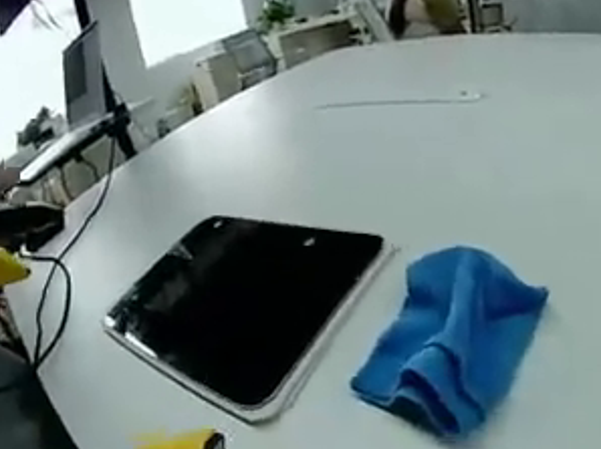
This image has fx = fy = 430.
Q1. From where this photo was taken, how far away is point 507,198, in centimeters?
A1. 30.5 centimeters

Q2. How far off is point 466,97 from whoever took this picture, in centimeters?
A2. 55.0 centimeters

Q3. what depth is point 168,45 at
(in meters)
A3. 4.531 meters

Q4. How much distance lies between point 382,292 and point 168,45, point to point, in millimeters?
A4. 5056 millimeters

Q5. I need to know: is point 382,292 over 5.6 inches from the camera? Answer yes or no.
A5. Yes

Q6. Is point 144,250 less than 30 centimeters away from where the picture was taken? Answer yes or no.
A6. No

